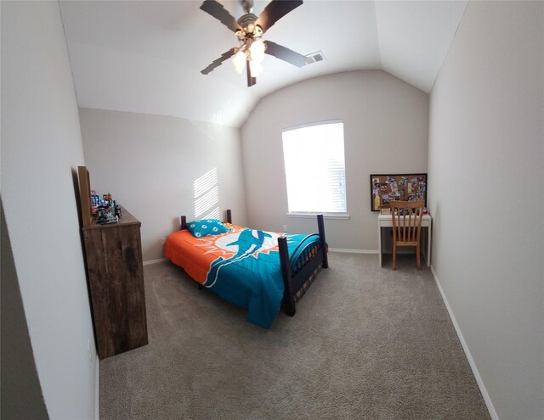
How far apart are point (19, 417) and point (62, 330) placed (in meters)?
0.34

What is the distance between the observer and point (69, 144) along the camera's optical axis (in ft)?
5.75

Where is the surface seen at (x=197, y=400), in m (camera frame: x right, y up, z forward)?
(-0.47, -1.19, 1.56)

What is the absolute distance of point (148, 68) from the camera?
3.04 meters

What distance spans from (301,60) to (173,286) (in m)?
2.99

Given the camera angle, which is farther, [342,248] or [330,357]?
[342,248]

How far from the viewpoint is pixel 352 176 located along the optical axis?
3969 mm

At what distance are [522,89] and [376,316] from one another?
197cm

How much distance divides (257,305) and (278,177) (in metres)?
2.86

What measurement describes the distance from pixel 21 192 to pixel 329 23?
120 inches

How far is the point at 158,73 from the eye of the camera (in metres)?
3.16

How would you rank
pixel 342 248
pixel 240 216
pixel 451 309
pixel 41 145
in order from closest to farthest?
pixel 41 145
pixel 451 309
pixel 342 248
pixel 240 216

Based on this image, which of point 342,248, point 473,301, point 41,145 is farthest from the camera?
point 342,248

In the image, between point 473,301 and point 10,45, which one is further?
point 473,301

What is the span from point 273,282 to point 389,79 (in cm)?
332

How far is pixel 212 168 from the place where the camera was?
462 centimetres

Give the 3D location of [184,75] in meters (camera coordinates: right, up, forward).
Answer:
(-1.18, 1.81, 3.34)

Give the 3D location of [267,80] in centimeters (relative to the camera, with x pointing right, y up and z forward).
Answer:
(-7, 204, 390)

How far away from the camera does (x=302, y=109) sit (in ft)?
13.7

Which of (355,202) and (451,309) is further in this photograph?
(355,202)

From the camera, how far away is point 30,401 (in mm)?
518

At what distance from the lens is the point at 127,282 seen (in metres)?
1.99

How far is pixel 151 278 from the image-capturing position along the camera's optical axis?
3424 millimetres
